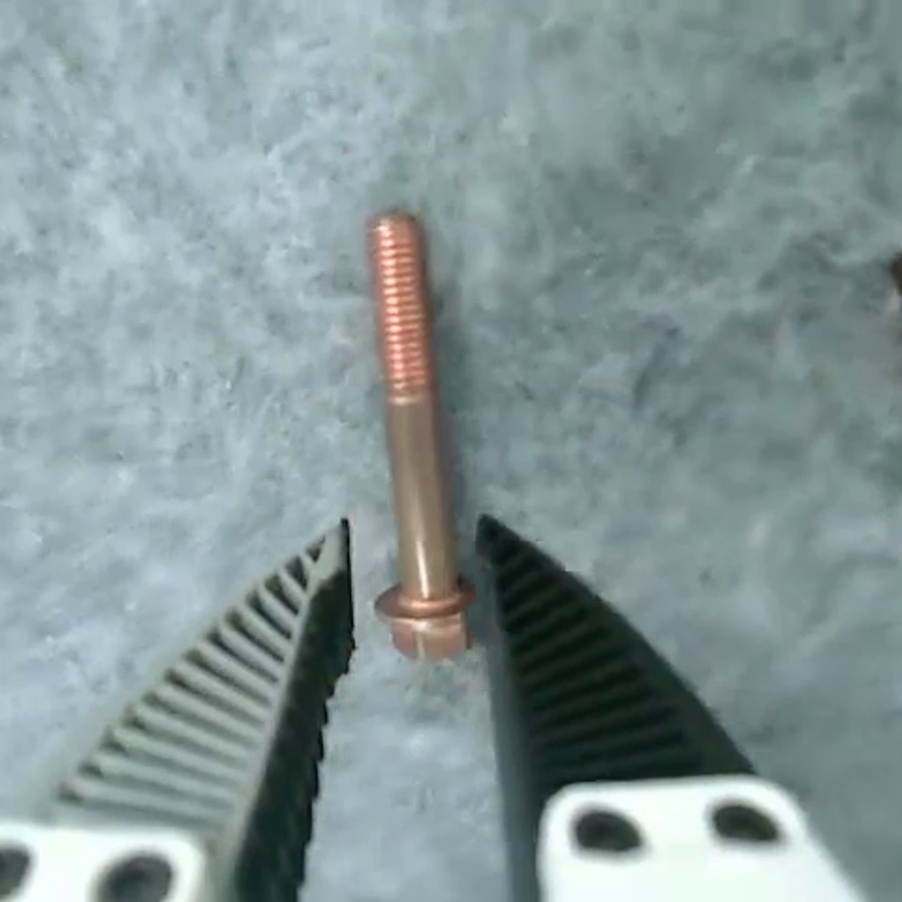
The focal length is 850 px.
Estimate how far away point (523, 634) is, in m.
0.11
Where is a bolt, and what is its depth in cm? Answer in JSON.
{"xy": [414, 433], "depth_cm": 13.8}
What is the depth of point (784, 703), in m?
0.15
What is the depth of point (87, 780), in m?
0.08
